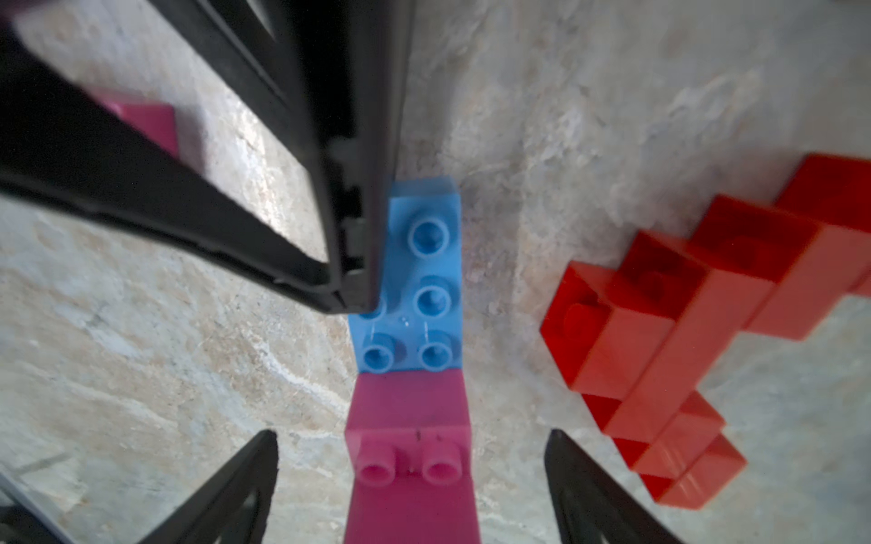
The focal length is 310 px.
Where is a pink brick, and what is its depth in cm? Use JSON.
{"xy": [409, 429], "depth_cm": 7.7}
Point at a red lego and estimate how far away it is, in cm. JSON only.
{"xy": [606, 329], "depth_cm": 9.1}
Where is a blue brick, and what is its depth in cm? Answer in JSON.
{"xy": [409, 335], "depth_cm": 8.6}
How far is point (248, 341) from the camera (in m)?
0.139
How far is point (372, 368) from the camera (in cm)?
8.8
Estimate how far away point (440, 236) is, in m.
0.074
